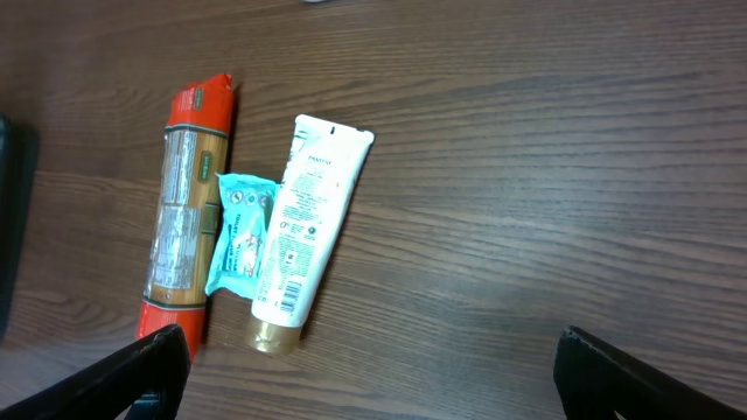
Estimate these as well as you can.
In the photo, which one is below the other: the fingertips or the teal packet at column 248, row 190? the fingertips
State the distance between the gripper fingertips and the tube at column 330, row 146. around 10.7 inches
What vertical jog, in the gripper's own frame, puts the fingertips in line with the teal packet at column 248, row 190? 2.7 inches down
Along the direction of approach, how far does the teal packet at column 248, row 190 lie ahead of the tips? around 10.8 inches
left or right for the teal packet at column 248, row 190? left
